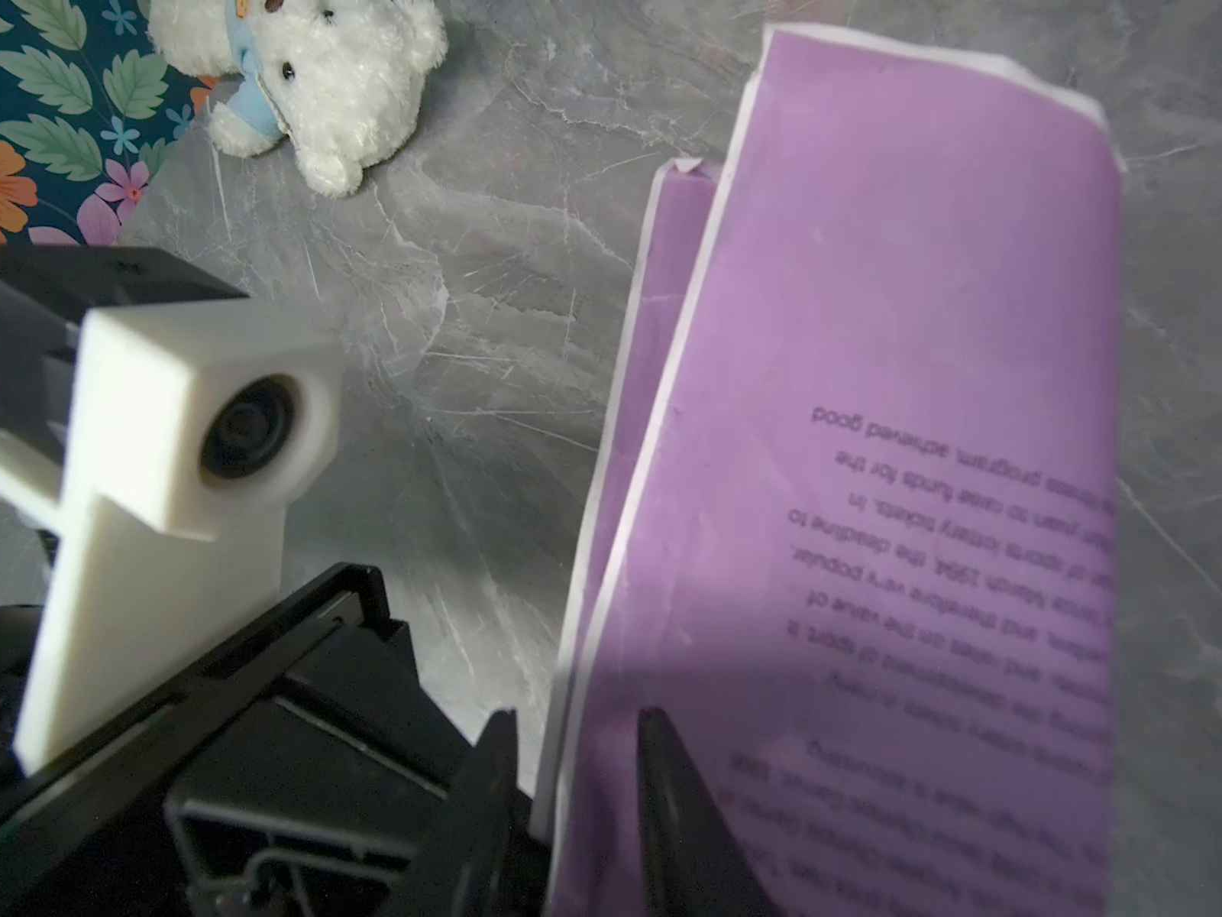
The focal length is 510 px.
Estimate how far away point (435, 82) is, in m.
0.454
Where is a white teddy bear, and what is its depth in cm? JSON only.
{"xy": [333, 62], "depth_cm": 36.2}
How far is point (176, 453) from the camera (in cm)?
7.3
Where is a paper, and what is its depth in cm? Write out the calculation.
Position in the image: (857, 597)
Opposite edges: (635, 472), (1114, 480)
Size in pixels = √((1114 - 635)² + (480 - 472)²) = 479 px
Real size ≈ 9.3 cm
Distance = focal length · real size / size in pixels = 510 · 9.3 / 479 = 9.9 cm
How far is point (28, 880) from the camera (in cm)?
7.6
